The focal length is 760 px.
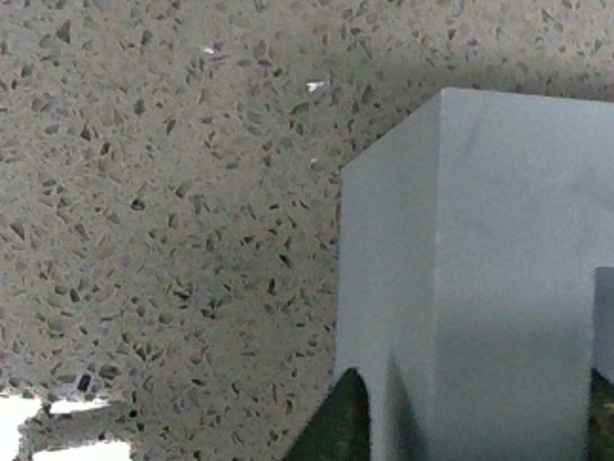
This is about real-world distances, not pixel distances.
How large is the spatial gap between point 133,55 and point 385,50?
0.173 feet

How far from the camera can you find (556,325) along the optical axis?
8.5 centimetres

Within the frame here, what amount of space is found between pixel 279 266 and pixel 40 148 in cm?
5.2

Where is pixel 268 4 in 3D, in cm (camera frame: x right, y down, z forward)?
(-0.8, -4.7, 16.3)

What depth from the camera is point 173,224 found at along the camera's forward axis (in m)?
0.158

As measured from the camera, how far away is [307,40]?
0.536 feet

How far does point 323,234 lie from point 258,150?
22 millimetres

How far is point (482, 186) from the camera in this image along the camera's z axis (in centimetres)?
8.5

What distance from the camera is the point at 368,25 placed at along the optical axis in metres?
0.165

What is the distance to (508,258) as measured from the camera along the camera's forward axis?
0.085 meters

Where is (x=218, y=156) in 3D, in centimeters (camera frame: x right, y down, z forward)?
(-1.8, -1.5, 16.0)

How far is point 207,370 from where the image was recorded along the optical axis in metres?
0.158

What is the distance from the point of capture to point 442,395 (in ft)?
0.272

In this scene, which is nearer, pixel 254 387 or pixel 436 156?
pixel 436 156

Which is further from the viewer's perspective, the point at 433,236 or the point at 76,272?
the point at 76,272

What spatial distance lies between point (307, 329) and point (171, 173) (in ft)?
0.140

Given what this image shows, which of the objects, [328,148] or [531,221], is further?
[328,148]

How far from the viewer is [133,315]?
0.156 metres

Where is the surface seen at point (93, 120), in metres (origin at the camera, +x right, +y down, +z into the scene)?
(-0.042, -0.022, 0.157)

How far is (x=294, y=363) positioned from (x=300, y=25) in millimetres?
71

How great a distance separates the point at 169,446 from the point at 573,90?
0.389ft
